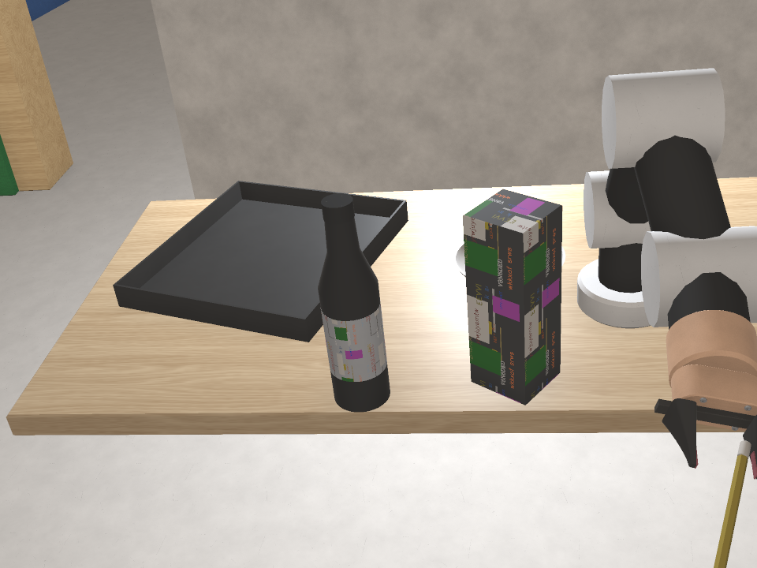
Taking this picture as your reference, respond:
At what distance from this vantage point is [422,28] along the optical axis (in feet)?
4.824

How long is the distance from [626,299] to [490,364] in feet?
0.623

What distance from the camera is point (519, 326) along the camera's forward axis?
89.2 cm

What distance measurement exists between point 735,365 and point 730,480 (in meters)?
1.067

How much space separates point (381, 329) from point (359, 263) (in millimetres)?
82

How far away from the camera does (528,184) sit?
5.242ft

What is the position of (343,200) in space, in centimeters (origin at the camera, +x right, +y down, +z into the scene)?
(-3.3, -7.8, 85.8)

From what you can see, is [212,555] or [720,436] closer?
[212,555]

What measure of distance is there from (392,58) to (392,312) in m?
0.562

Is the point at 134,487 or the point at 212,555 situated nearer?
the point at 212,555

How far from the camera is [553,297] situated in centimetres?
91.6

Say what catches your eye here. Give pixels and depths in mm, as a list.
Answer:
- box (514, 293): 876 mm

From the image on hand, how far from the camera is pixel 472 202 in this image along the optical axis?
4.367ft

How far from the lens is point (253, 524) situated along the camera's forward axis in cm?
169.5

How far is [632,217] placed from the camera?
962mm

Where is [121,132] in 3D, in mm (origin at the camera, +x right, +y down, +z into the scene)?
(-961, -568, 3446)

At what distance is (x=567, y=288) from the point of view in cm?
111.7

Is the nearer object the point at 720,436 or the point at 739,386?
the point at 739,386
